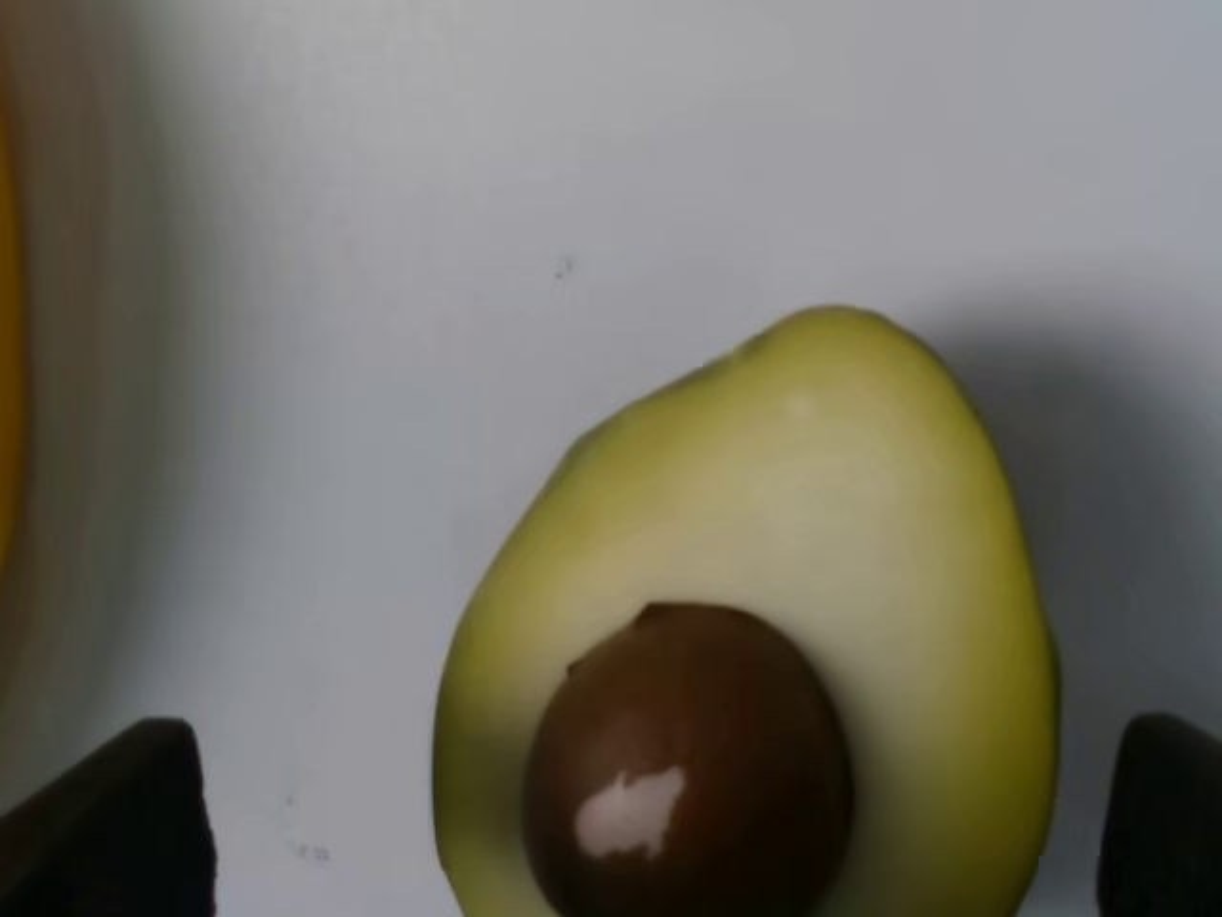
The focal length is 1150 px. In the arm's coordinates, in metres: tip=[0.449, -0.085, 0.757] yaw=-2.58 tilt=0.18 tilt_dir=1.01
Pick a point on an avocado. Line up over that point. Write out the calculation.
Avocado: pixel (764, 650)
Spot straight below the gripper: (652, 762)
Offset right in the picture ≈ 0.011 m
Offset up in the picture ≈ 0.019 m
Picture right, in the arm's axes = (cos(yaw), sin(yaw)) = (cos(-2.58), sin(-2.58)) = (-0.846, -0.533)
Picture up, in the arm's axes = (-sin(yaw), cos(yaw)) = (0.533, -0.846)
Move = offset right × picture right + offset up × picture up = 0.011 × (-0.846, -0.533) + 0.019 × (0.533, -0.846) = (0.001, -0.022) m
Goal = tip + move = (0.449, -0.085) + (0.001, -0.022) = (0.450, -0.107) m
Length of the move = √(0.001² + (-0.022)²) = 0.022 m
Lined up before the move (within 0.02 m)? 0.022 ≥ 0.02, so no
